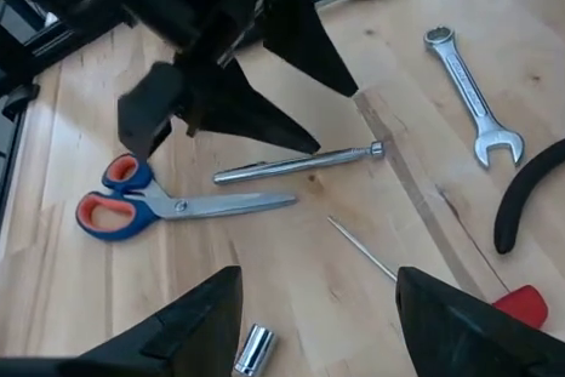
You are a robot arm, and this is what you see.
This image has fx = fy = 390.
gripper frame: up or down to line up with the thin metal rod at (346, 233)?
To aim directly at the thin metal rod at (346, 233), the end effector must shift, in its own frame, down.
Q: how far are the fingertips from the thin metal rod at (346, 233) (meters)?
The distance from the fingertips to the thin metal rod at (346, 233) is 0.134 meters.
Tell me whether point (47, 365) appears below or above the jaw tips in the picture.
Point (47, 365) appears below the jaw tips in the picture.
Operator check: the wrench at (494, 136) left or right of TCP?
To line up with the wrench at (494, 136), the gripper must shift right.
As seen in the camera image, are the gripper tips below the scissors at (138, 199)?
Yes.
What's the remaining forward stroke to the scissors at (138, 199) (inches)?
The forward distance from the fingertips along the gripper's pointing direction to the scissors at (138, 199) is 8.2 inches.
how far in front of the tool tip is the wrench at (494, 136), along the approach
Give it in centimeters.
Depth-wise, along the approach, the wrench at (494, 136) lies in front of the fingers by 13.7 centimeters.
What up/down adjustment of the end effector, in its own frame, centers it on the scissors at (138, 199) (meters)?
The up/down offset of the scissors at (138, 199) from the tool axis, in the gripper frame, is 0.047 meters down.
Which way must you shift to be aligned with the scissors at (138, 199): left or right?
To reach the scissors at (138, 199), the hand has to go left.
